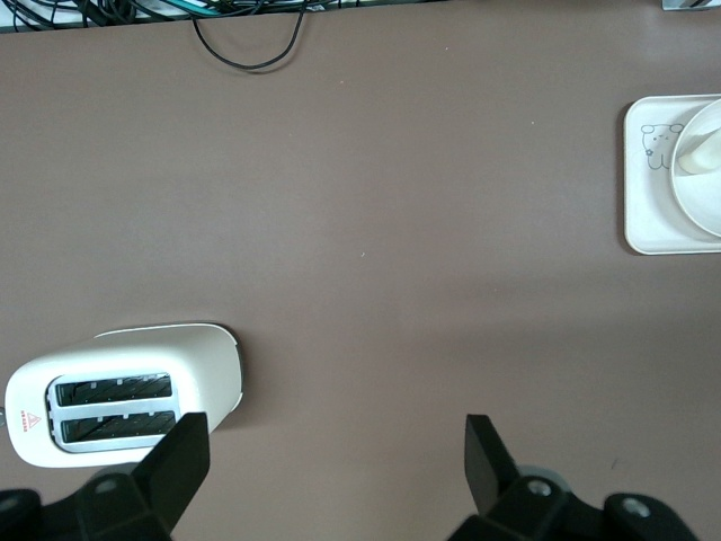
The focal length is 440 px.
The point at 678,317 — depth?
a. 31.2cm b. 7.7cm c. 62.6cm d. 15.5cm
c. 62.6cm
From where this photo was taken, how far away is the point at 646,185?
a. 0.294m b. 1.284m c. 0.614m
c. 0.614m
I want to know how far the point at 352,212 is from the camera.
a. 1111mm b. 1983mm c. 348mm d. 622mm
d. 622mm
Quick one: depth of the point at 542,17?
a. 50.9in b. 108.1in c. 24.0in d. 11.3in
c. 24.0in
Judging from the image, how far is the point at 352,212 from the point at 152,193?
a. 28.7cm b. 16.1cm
a. 28.7cm
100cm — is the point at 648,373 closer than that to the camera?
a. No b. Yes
b. Yes
